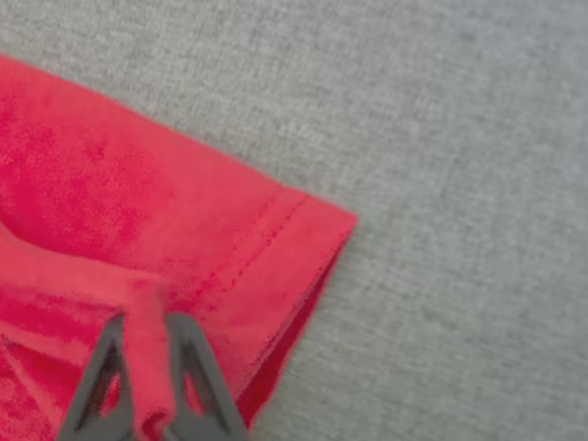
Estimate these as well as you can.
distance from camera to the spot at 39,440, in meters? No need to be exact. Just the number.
0.14
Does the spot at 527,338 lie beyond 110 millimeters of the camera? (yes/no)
yes
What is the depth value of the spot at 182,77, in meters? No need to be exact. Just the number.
0.17
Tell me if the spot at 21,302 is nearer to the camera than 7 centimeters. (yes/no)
no
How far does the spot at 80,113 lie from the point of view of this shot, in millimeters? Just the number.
152
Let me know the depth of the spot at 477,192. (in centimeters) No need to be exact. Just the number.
17
